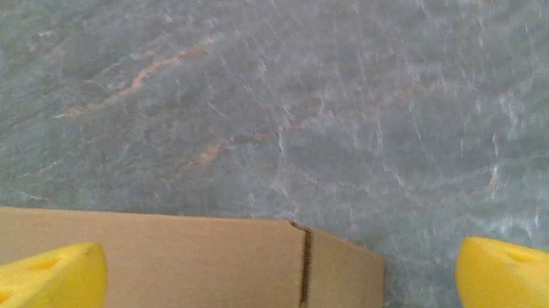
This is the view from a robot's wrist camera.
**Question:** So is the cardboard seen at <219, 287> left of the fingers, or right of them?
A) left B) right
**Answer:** A

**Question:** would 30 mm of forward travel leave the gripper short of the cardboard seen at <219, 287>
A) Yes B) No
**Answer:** B

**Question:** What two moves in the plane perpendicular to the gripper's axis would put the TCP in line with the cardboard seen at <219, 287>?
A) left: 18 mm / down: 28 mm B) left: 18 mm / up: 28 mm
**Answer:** A

